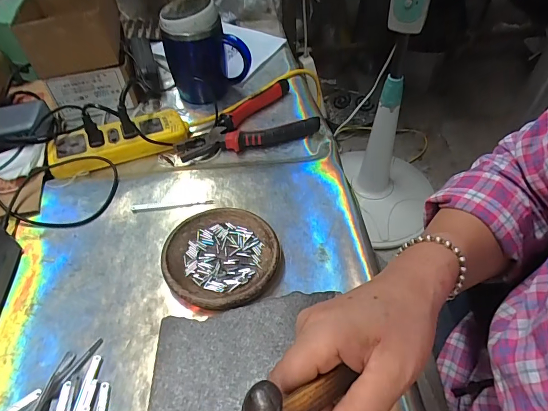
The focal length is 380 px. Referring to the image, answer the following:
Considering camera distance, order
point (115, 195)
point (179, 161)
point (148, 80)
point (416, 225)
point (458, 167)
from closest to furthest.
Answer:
point (115, 195), point (179, 161), point (148, 80), point (416, 225), point (458, 167)

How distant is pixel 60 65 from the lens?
502 millimetres

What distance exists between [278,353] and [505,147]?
27.9cm

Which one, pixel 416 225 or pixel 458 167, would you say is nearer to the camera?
pixel 416 225

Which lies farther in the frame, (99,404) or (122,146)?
(122,146)

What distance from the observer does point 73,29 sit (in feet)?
1.524

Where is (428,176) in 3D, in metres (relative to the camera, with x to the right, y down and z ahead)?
(0.471, -0.087, 1.159)

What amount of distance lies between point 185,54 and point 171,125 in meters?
0.105

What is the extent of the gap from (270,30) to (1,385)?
0.654 m

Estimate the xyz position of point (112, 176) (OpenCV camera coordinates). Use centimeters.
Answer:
(-20.3, -3.6, 47.8)

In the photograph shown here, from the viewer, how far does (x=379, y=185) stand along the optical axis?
3.695 ft

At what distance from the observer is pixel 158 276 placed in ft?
1.261

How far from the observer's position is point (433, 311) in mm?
236

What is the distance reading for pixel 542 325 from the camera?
0.752ft

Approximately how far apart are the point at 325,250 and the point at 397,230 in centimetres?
67.6

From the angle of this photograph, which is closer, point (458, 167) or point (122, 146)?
point (122, 146)

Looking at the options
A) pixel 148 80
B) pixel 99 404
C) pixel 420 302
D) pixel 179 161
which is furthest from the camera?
pixel 148 80

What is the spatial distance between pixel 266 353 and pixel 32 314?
23.9cm

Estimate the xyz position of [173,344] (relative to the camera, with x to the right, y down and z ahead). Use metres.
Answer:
(-0.075, 0.104, 0.285)

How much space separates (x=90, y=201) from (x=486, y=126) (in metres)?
1.269

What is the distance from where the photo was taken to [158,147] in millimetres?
501

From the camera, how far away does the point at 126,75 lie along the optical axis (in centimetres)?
53.7

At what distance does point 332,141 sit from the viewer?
52.7cm
